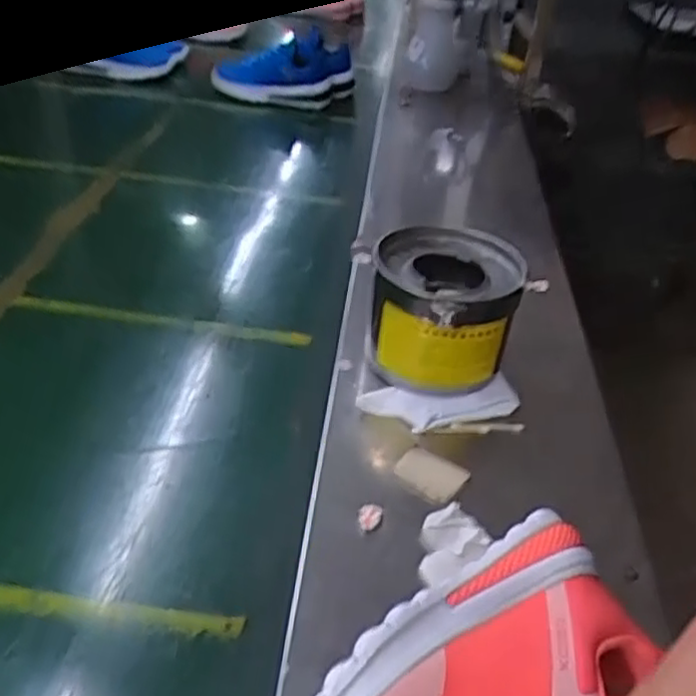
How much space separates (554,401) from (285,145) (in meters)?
0.849

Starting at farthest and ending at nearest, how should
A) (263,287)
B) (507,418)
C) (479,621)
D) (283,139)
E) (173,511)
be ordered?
(283,139), (263,287), (507,418), (173,511), (479,621)

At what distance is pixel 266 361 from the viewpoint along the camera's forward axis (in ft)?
2.465

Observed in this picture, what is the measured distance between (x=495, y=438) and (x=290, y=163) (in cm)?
87.1

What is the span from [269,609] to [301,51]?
1106 millimetres

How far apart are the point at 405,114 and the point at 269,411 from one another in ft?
2.627

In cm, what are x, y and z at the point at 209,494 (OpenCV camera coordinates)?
(-11.5, 12.2, 59.1)

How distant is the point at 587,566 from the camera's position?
450 millimetres

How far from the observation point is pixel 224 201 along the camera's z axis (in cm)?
100.7

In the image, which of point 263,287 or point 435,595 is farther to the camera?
point 263,287

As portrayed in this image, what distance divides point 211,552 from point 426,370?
0.252 meters

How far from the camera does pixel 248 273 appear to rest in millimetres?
980

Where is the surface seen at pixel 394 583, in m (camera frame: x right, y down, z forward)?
(0.034, 0.171, 0.513)

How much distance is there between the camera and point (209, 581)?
51.8 centimetres

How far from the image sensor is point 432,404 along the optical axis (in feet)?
2.151

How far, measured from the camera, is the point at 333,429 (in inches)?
24.00

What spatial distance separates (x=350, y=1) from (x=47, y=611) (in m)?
1.668

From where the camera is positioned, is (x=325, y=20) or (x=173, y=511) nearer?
(x=173, y=511)

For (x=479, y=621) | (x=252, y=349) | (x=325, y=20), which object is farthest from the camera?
(x=325, y=20)

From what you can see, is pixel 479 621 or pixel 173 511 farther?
pixel 173 511

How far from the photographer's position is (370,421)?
25.17 inches

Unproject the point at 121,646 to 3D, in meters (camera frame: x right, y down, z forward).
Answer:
(-0.154, 0.203, 0.481)

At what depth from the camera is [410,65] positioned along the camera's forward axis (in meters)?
1.473
